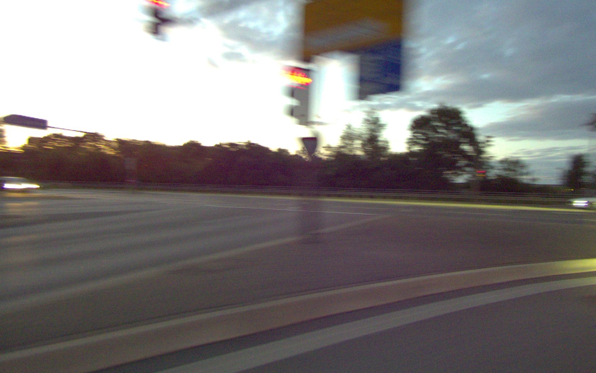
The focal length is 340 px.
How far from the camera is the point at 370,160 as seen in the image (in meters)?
46.1

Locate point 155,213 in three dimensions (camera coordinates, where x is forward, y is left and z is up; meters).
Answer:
(15.58, 6.60, -1.22)

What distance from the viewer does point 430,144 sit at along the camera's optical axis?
41171mm

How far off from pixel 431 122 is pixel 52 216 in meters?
39.3

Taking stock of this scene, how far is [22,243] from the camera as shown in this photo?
309 inches

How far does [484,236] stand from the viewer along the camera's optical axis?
344 inches

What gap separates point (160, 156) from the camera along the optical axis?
200 ft

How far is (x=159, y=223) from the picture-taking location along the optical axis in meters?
12.0

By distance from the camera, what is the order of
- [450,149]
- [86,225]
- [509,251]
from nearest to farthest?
[509,251]
[86,225]
[450,149]

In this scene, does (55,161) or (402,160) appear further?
(55,161)

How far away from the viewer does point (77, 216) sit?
14.1 metres

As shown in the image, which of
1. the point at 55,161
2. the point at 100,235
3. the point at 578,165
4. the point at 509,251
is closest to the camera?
the point at 509,251

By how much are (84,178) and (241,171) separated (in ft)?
105

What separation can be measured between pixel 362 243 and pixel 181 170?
169 ft

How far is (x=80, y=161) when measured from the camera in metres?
63.5

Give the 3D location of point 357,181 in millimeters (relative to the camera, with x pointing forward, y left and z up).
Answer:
(45101, -7973, 619)

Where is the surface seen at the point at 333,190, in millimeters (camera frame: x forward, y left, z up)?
(42064, -4467, -467)

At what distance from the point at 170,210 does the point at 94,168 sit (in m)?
53.6

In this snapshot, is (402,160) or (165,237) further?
(402,160)

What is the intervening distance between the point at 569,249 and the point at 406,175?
3930 centimetres

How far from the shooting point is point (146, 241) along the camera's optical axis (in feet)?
26.9

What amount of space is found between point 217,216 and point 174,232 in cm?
489

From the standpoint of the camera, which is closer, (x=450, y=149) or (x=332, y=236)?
(x=332, y=236)
